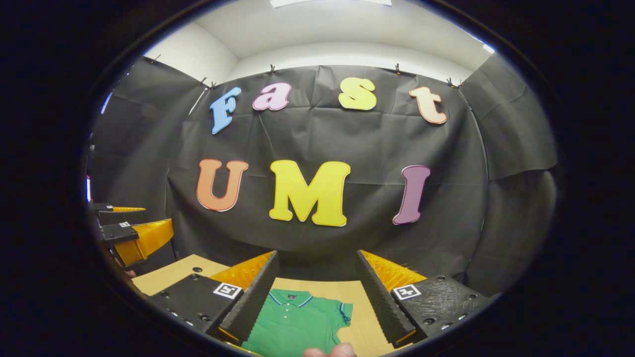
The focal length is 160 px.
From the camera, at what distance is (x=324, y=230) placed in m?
0.656

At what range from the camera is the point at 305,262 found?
0.667 metres

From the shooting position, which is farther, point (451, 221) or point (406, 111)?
point (406, 111)

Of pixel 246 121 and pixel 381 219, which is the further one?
pixel 246 121

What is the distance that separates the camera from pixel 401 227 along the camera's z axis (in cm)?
62.5

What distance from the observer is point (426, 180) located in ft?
1.986

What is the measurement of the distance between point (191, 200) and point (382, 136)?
105.9 cm

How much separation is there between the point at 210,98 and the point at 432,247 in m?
1.711

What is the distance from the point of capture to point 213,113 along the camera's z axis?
75.3 cm

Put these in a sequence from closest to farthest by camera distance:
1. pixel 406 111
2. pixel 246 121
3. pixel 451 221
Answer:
1. pixel 451 221
2. pixel 406 111
3. pixel 246 121

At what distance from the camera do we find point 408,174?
24.21 inches

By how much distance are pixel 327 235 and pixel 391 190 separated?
35.0 cm

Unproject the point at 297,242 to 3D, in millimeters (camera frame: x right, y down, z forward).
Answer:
(-94, 306, 665)

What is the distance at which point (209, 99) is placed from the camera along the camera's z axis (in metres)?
0.775

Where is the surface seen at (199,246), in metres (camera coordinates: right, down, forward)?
(-0.729, 0.438, 0.684)

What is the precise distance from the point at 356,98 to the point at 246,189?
0.752m

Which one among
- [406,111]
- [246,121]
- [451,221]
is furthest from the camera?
[246,121]

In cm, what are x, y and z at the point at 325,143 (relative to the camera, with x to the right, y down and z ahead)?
(3.0, -19.5, 67.8)

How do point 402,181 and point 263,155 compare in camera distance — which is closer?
point 402,181

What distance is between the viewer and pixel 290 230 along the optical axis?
2.207ft

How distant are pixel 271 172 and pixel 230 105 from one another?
22.98 inches

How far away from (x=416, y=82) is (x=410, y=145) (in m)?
0.545

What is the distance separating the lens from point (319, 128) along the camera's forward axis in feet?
2.261
